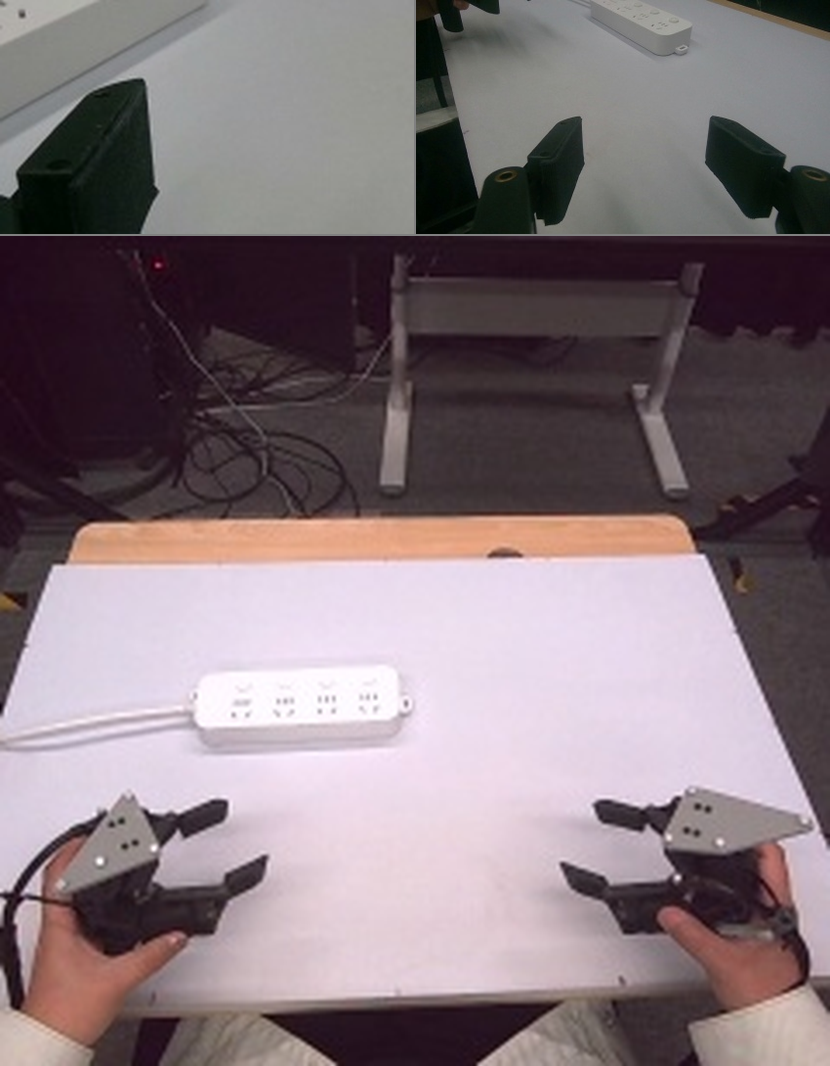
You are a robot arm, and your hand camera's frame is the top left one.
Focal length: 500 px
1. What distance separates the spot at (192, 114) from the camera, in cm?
Roughly 21.6 centimetres
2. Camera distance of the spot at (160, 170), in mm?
Roughly 192 millimetres
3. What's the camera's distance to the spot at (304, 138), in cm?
Roughly 20.3 centimetres
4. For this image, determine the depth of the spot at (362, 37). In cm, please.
Roughly 26.1 centimetres
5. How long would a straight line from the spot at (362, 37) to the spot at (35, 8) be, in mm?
Roughly 158 millimetres
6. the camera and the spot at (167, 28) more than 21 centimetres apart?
Yes
